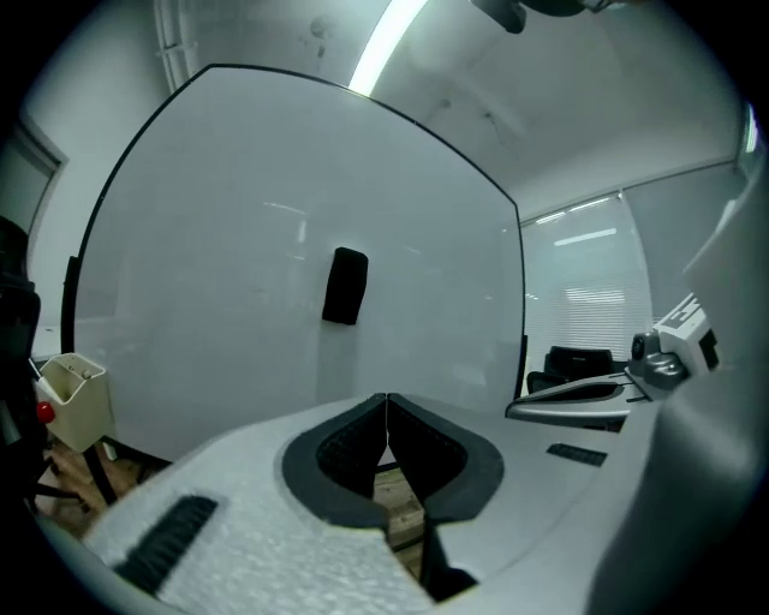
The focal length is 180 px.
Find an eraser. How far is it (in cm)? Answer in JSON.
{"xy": [346, 287], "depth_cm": 25.8}
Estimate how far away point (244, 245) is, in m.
0.209
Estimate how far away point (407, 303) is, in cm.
33.1
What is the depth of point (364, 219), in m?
0.297
